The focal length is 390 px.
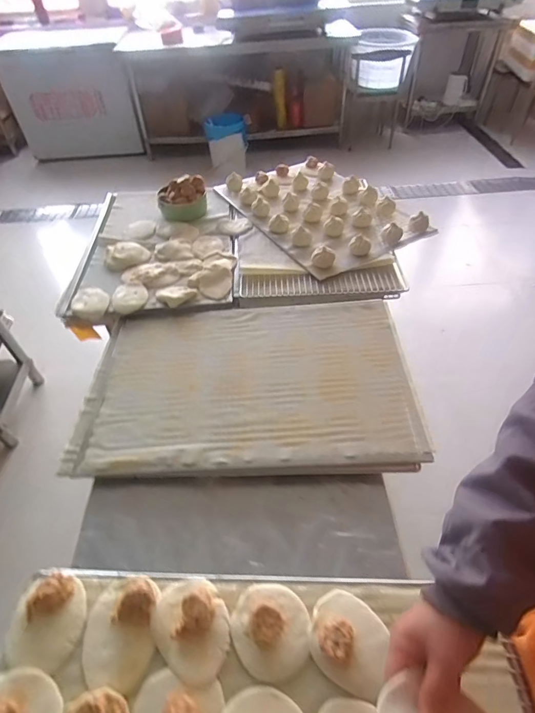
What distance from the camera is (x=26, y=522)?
1552mm

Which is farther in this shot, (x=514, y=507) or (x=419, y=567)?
(x=419, y=567)

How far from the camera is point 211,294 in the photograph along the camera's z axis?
92.8 cm

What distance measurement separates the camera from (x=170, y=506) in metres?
0.636

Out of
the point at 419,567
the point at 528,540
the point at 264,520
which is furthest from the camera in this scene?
the point at 264,520

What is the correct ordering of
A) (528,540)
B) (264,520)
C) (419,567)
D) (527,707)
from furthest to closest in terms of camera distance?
(264,520), (419,567), (527,707), (528,540)

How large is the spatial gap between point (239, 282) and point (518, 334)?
1768 millimetres

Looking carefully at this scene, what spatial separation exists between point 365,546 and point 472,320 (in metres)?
1.824

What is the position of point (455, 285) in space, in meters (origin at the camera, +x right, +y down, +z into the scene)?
(1.047, -0.396, 2.195)

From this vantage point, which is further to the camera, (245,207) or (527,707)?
(245,207)

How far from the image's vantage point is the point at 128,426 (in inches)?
28.10

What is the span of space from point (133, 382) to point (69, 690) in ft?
1.549

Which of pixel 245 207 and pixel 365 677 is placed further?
pixel 245 207

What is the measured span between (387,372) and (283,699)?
0.528 meters

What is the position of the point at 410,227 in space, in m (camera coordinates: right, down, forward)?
(0.391, -0.355, 1.079)

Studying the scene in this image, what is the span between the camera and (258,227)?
1.137 meters

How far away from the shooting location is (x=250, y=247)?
41.87 inches

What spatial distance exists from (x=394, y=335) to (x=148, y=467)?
537mm

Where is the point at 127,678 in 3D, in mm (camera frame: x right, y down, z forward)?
(-159, 367, 449)

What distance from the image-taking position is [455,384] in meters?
1.769

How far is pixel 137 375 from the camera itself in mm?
795

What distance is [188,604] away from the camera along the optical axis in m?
0.468

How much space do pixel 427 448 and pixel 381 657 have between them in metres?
0.313
